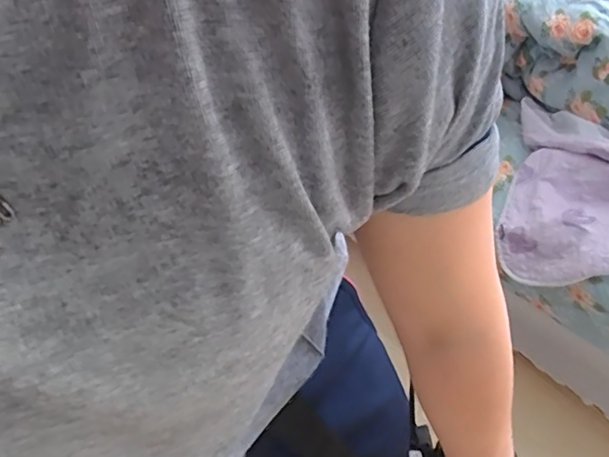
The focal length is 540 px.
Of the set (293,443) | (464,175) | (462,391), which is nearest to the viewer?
(464,175)

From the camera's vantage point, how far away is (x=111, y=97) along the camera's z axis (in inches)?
7.05

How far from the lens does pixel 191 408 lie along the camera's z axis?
246 millimetres

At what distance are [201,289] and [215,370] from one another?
4.2cm

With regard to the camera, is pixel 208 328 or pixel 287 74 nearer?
pixel 287 74

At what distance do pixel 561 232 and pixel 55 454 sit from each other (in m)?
0.866

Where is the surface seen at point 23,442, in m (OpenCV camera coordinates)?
(-0.100, 0.079, 0.229)

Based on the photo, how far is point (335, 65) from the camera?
189mm

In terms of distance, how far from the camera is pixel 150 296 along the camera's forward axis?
0.694ft

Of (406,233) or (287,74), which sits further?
(406,233)

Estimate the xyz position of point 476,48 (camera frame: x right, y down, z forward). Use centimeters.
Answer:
(6.6, -6.9, 19.8)

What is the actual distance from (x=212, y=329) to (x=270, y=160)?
0.072 m

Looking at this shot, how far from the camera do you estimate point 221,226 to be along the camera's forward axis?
0.204 meters

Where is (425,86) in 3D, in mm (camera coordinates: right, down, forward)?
(44, -51, 190)

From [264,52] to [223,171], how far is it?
4.2 centimetres

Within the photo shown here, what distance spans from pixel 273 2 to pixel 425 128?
0.069 m

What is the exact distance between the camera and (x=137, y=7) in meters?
0.169

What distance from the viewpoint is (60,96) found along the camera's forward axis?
179 millimetres

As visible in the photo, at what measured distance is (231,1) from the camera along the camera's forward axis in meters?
0.171

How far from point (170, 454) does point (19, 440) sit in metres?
0.077

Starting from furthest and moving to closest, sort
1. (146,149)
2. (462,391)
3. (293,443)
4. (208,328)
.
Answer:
(293,443)
(462,391)
(208,328)
(146,149)

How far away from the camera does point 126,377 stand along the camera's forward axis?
8.70 inches

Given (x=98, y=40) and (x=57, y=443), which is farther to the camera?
(x=57, y=443)
